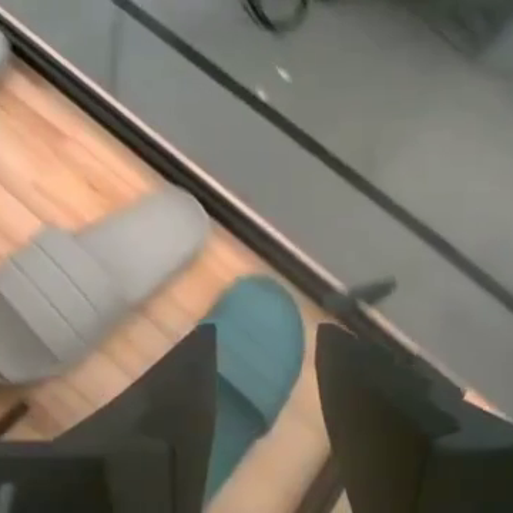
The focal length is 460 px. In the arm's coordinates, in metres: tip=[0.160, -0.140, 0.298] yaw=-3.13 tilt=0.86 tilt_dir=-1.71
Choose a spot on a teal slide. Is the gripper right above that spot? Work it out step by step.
Teal slide: pixel (255, 318)
Going straight down, the gripper lands at: (175, 457)
Gap right in the image ≈ 0.061 m
Gap up in the image ≈ 0.112 m
Image right, in the arm's axes = (cos(yaw), sin(yaw)) = (cos(-3.13), sin(-3.13)) = (-1.000, -0.012)
Image up, in the arm's axes = (-sin(yaw), cos(yaw)) = (0.012, -1.000)
Move = gap right × image right + gap up × image up = 0.061 × (-1.000, -0.012) + 0.112 × (0.012, -1.000) = (-0.060, -0.113) m
Target = tip + move = (0.160, -0.140) + (-0.060, -0.113) = (0.100, -0.253) m
Distance to move = √((-0.060)² + (-0.113)²) = 0.128 m
Lined up (within 0.02 m)? 0.128 ≥ 0.02, so no
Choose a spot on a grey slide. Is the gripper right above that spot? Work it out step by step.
Grey slide: pixel (59, 294)
Going straight down, the gripper lands at: (175, 457)
Gap right in the image ≈ -0.106 m
Gap up in the image ≈ 0.115 m
Image right, in the arm's axes = (cos(yaw), sin(yaw)) = (cos(-3.13), sin(-3.13)) = (-1.000, -0.012)
Image up, in the arm's axes = (-sin(yaw), cos(yaw)) = (0.012, -1.000)
Move = gap right × image right + gap up × image up = -0.106 × (-1.000, -0.012) + 0.115 × (0.012, -1.000) = (0.107, -0.114) m
Target = tip + move = (0.160, -0.140) + (0.107, -0.114) = (0.267, -0.254) m
Distance to move = √(0.107² + (-0.114)²) = 0.156 m
Lined up (within 0.02 m)? 0.156 ≥ 0.02, so no
